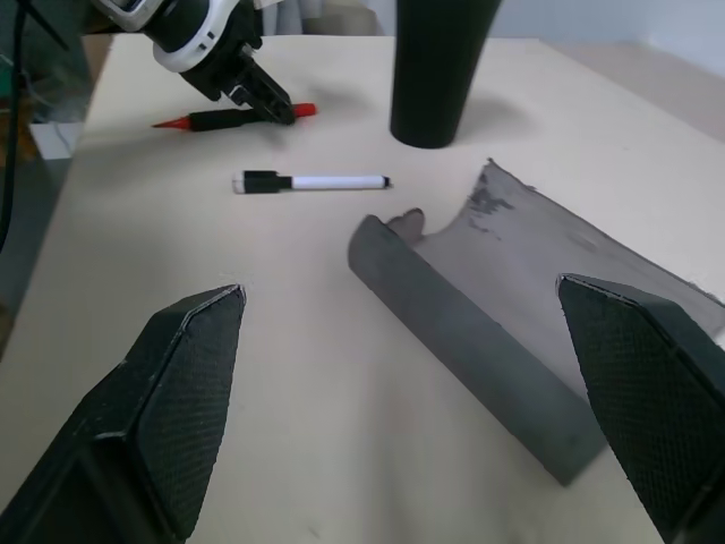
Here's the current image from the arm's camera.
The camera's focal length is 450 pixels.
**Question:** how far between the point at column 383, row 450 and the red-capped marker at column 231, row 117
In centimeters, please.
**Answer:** ~30.6 cm

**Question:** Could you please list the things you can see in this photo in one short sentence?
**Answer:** I can see two markers, a dark cup-like container, a partly rolled grey cloth, another robot's gripper, and two dark gripper fingers at the edges.

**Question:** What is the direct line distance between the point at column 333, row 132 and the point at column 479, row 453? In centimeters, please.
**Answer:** Roughly 29.3 cm.

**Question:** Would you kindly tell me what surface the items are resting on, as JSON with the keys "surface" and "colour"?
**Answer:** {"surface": "table", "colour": "off-white"}

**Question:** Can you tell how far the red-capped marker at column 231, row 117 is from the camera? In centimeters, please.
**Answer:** Approximately 37.7 cm.

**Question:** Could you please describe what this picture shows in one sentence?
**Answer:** The picture shows a gripper's view of a pale tabletop with a partly folded or rolled grey cloth, a dark container and markers, while another robotic gripper reaches in at the top left.

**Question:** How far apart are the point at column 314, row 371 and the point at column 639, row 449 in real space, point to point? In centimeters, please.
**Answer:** About 15.0 cm apart.

